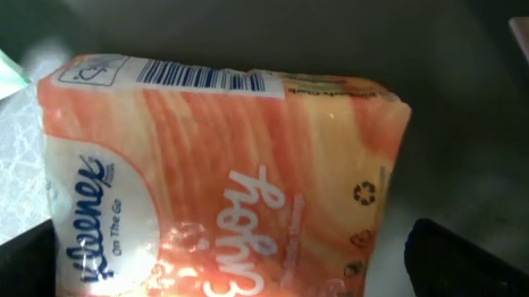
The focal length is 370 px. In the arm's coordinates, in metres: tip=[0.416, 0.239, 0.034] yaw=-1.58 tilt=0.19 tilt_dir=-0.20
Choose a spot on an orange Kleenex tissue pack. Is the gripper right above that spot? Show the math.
Orange Kleenex tissue pack: pixel (219, 166)
Where the gripper would land: (232, 239)
Offset right in the image ≈ -0.003 m
Offset up in the image ≈ 0.028 m
Image right, in the arm's axes = (cos(yaw), sin(yaw)) = (cos(-1.58), sin(-1.58)) = (-0.009, -1.000)
Image up, in the arm's axes = (-sin(yaw), cos(yaw)) = (1.000, -0.009)
Move = offset right × image right + offset up × image up = -0.003 × (-0.009, -1.000) + 0.028 × (1.000, -0.009) = (0.028, 0.003) m
Target = tip + move = (0.416, 0.239) + (0.028, 0.003) = (0.444, 0.242) m
Length of the move = √(0.028² + 0.003²) = 0.028 m
Lined up (within 0.02 m)? 0.028 ≥ 0.02, so no
